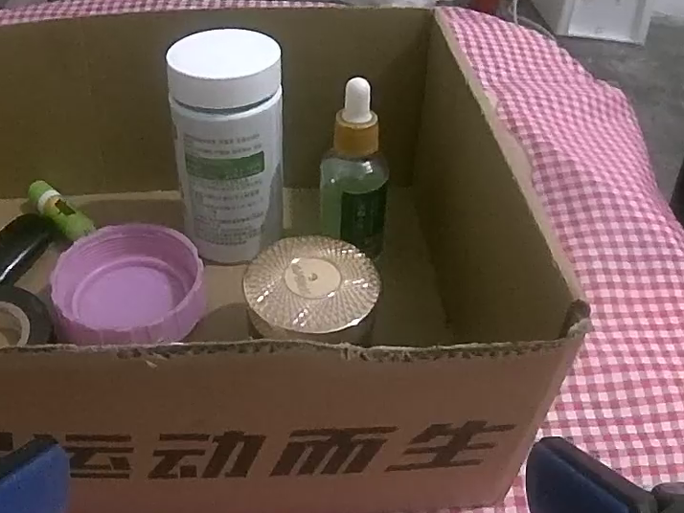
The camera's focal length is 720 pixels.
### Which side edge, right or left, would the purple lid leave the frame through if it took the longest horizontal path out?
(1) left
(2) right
2

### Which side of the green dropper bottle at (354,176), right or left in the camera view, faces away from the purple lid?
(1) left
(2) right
2

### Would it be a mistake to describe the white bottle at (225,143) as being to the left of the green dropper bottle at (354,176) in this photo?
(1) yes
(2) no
2

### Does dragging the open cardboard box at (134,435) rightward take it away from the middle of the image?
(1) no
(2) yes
1

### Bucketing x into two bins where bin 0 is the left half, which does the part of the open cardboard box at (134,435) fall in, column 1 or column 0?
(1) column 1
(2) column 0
2

